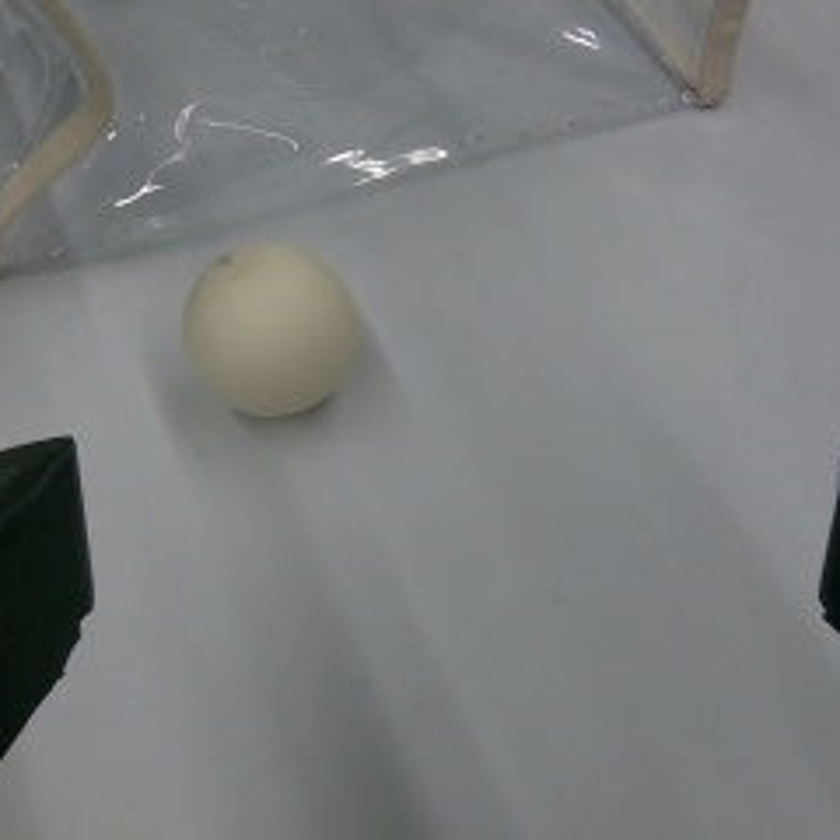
The z-distance from the camera to the white ball at (271, 327) is 160mm.
Measured across, the white ball at (271, 327) comes to 38mm.
